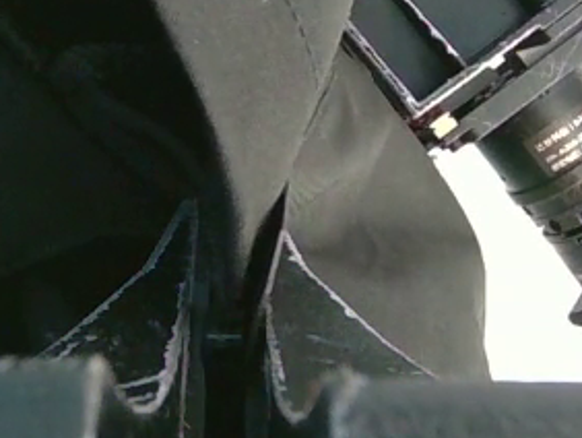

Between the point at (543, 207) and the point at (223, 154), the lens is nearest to the point at (223, 154).
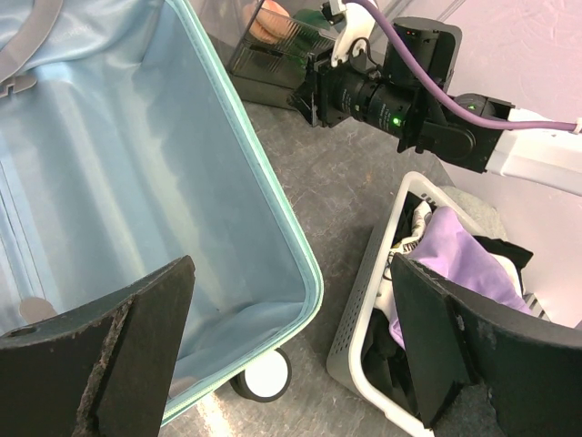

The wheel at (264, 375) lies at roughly 13.8 in from the camera.
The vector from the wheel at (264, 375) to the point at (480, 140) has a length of 12.6 in.
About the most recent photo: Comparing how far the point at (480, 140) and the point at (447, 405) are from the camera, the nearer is the point at (447, 405).
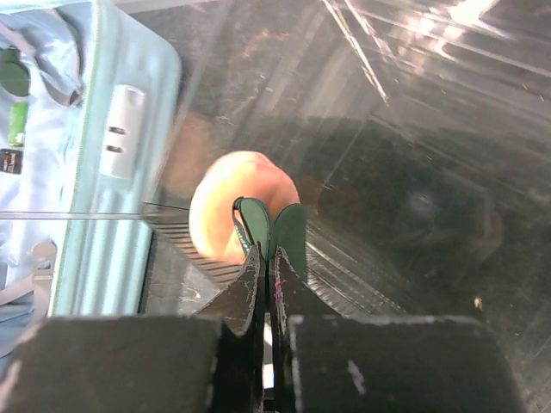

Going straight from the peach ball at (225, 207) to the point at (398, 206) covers 6.4 in.
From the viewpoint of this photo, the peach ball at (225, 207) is 7.0 in away.
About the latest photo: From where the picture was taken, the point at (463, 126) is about 10.1 in away.
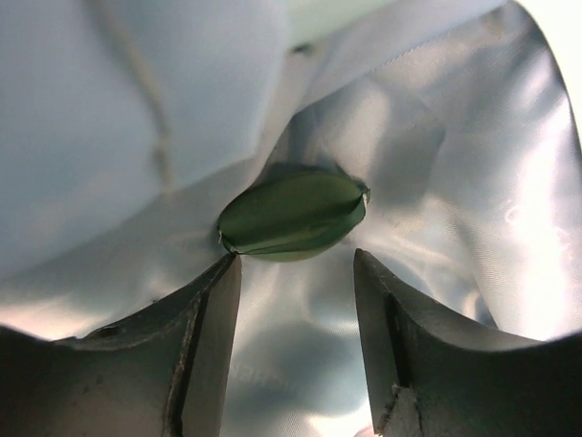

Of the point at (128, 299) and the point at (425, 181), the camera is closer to the point at (425, 181).
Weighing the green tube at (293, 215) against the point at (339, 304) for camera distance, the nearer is the green tube at (293, 215).
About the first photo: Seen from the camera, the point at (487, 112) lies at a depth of 11.9 in.
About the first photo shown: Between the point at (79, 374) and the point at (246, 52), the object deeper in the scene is the point at (246, 52).
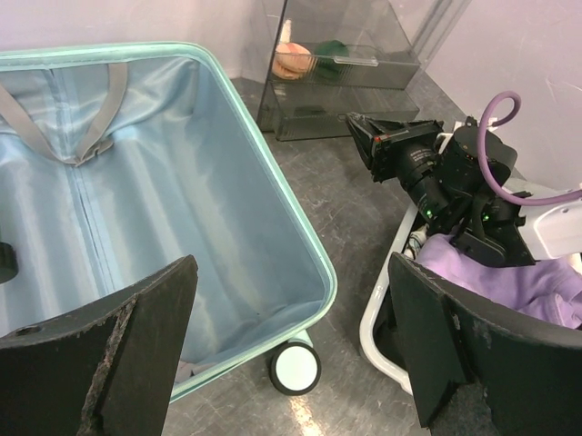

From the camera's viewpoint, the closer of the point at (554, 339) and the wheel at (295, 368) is the point at (554, 339).
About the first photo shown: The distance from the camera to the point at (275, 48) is 4.8 in.
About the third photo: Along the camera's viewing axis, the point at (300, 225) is 6.7 in out.
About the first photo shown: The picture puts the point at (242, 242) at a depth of 4.4 in.
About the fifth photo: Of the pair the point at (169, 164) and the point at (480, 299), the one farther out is the point at (169, 164).
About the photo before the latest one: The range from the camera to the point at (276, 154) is 5.0 in.
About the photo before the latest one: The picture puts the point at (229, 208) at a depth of 5.1 in.
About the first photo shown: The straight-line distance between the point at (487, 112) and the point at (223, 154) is 8.4 in.
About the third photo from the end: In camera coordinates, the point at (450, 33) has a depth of 10.3 in.
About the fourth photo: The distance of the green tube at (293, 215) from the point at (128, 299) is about 2.5 in.
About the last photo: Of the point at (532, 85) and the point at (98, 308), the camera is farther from the point at (532, 85).
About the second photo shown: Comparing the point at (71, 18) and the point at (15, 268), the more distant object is the point at (71, 18).
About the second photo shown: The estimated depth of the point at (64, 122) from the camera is 14.6 in.
